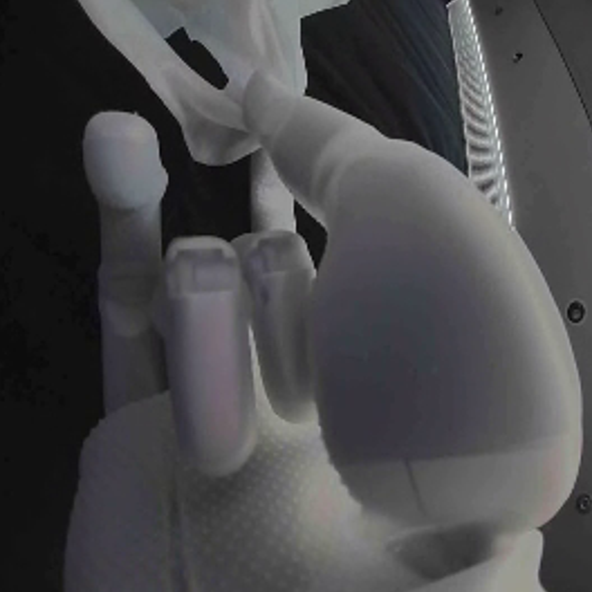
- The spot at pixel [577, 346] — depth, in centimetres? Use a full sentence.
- The spot at pixel [577, 346] has a depth from the camera of 86.2cm.
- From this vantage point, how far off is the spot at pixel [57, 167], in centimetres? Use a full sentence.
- Relative to the camera, the spot at pixel [57, 167] sits at a depth of 38.5cm.
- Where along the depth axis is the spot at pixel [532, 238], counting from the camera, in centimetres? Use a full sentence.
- The distance from the camera to the spot at pixel [532, 238] is 110.5cm.
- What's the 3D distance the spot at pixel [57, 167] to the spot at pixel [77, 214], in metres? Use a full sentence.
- The direct distance between the spot at pixel [57, 167] and the spot at pixel [77, 214] works out to 0.072m.
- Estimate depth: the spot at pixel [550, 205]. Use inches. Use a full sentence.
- In this image, the depth of the spot at pixel [550, 205] is roughly 41.4in.
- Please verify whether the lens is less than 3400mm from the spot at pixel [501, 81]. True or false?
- True.
